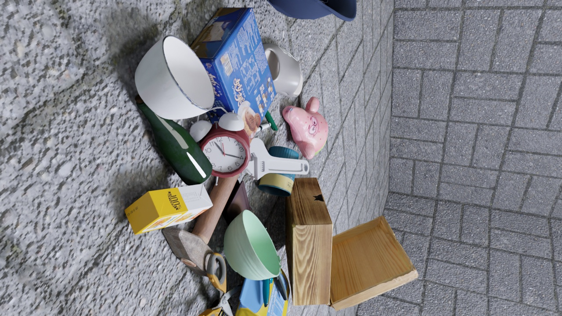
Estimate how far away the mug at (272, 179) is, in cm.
101.4
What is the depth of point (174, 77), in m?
0.533
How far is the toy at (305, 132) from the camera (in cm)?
113.7
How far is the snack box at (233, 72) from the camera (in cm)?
75.2
